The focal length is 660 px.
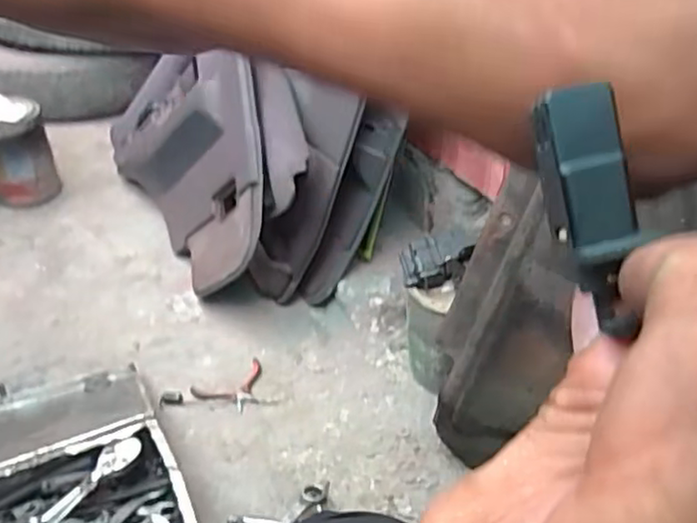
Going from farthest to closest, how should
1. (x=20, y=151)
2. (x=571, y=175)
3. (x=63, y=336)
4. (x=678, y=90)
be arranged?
(x=20, y=151) > (x=63, y=336) > (x=678, y=90) > (x=571, y=175)

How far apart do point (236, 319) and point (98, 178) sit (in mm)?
749

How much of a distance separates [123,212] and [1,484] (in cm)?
84.4

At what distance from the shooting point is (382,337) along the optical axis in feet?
3.898

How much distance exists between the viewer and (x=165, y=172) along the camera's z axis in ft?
4.877

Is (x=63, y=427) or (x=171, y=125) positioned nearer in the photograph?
(x=63, y=427)

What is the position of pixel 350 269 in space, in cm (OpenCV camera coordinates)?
(0.7, 1.8, 124.9)

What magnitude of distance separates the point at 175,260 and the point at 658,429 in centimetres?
145.6

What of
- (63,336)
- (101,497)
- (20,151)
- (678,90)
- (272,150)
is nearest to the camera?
(678,90)

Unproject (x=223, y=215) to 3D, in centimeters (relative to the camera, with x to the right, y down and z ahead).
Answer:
(-23.3, -8.4, 132.0)

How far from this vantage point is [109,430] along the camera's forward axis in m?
0.942

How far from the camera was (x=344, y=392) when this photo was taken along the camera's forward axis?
111.5 cm

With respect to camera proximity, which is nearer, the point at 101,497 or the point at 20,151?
the point at 101,497

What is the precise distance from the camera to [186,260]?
1.476m

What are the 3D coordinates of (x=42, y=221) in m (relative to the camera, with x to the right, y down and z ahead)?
(-0.702, -0.087, 1.654)

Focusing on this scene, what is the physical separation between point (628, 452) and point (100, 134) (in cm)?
208.4

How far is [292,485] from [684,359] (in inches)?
38.10

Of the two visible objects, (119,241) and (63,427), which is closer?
(63,427)

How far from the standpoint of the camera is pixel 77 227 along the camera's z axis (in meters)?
1.590

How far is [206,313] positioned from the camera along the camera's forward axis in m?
1.332

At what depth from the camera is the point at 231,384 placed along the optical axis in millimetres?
1158

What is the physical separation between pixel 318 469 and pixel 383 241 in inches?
22.23

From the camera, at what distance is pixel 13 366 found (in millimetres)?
1277
